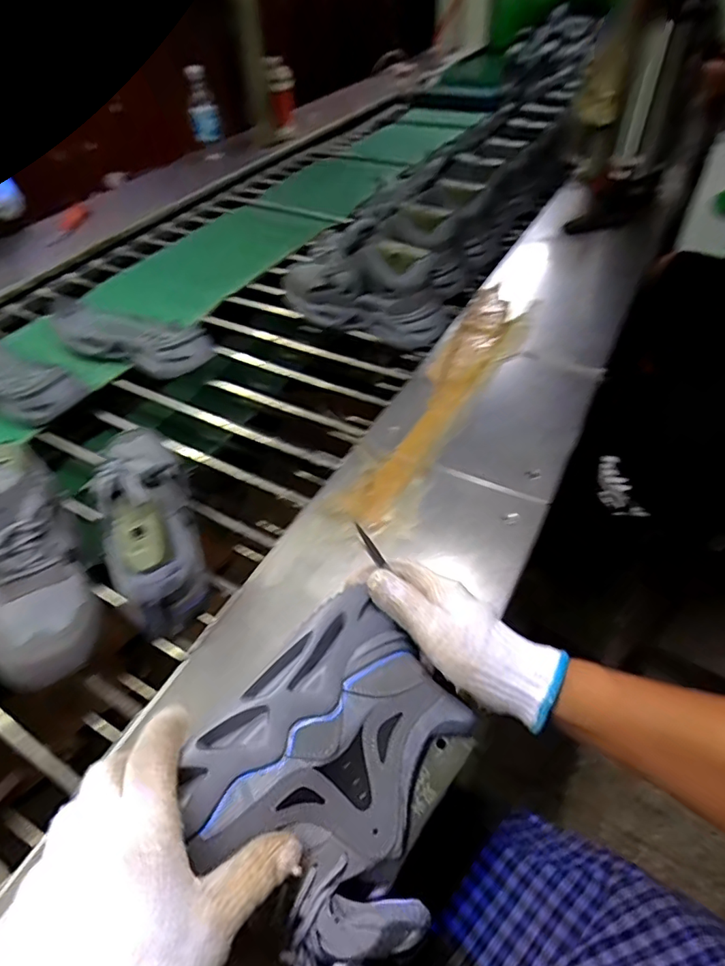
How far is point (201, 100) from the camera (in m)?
1.333
